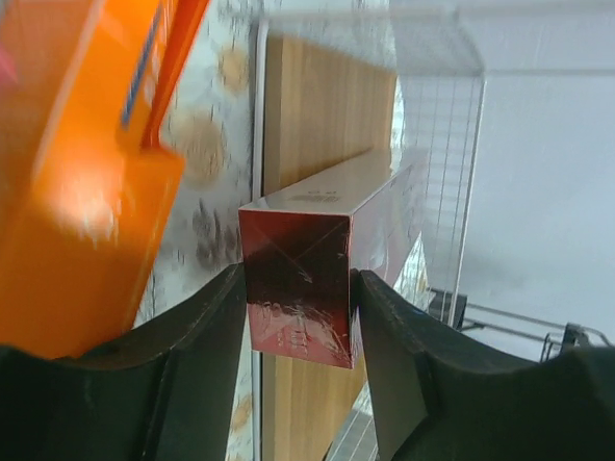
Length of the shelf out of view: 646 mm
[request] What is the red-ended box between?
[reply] The two dark gripper fingers.
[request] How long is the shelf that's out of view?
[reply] The shelf is 646 mm long.
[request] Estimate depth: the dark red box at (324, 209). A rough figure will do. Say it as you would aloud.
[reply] Thirteen centimetres.
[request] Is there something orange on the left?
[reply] Yes, there is a bright orange object on the left.
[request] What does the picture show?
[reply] Two dark gripper fingers are at a box with a dark red end, beside a clear-sided container and a bright orange object.
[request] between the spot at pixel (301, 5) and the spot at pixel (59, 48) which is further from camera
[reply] The spot at pixel (301, 5).
